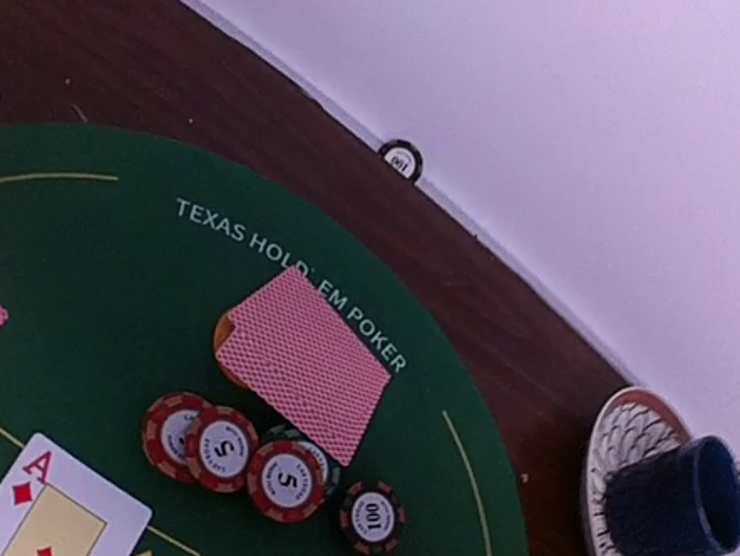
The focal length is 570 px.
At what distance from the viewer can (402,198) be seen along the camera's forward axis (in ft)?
1.377

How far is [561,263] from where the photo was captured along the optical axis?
0.482 meters

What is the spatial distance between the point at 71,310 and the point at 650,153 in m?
0.392

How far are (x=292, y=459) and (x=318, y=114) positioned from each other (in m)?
0.254

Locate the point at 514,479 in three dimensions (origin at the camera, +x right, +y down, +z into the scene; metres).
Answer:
(0.098, 0.135, 0.358)

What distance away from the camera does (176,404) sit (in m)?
0.243

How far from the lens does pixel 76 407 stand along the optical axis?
222 mm

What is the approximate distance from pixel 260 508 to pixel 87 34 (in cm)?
30.5

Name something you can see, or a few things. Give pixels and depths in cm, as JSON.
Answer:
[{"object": "chip stacks", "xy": [225, 449], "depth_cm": 24.3}]

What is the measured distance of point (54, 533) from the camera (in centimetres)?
19.2

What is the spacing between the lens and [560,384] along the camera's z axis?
437 millimetres

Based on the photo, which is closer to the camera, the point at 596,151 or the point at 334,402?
the point at 334,402

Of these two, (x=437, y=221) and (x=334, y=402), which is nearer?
(x=334, y=402)

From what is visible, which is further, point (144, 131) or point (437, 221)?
point (437, 221)

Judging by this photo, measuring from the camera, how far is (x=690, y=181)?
38.4 centimetres

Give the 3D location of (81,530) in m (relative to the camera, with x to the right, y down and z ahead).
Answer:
(-0.121, 0.104, 0.200)

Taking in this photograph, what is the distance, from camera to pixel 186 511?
231 mm

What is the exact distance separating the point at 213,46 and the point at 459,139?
201 millimetres
